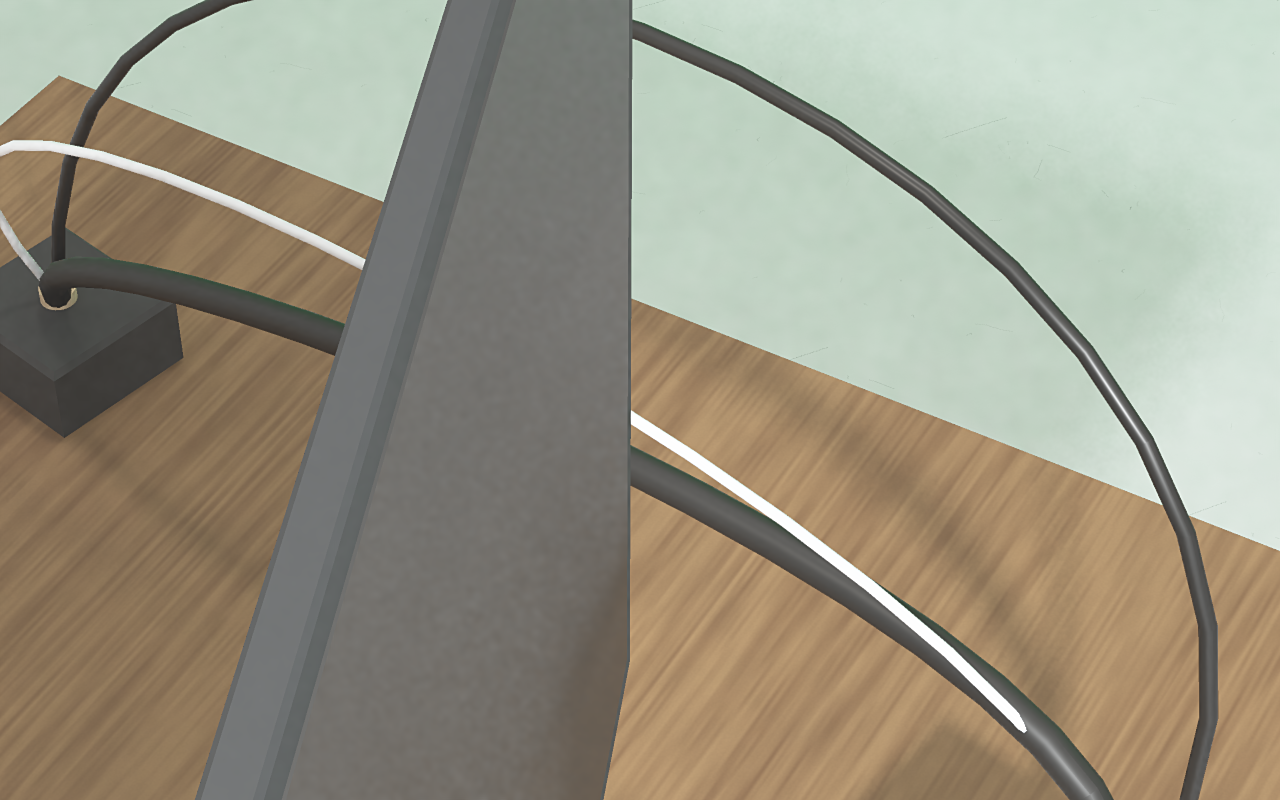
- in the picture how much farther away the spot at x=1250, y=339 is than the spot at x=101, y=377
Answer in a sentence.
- The spot at x=1250, y=339 is more remote from the camera than the spot at x=101, y=377 by 113.9 cm.
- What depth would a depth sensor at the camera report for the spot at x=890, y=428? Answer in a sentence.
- From the lens, the spot at x=890, y=428 is about 104.0 cm away.
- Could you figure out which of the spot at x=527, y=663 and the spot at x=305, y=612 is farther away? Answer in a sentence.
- Of the spot at x=527, y=663 and the spot at x=305, y=612, the one with the larger depth is the spot at x=527, y=663.
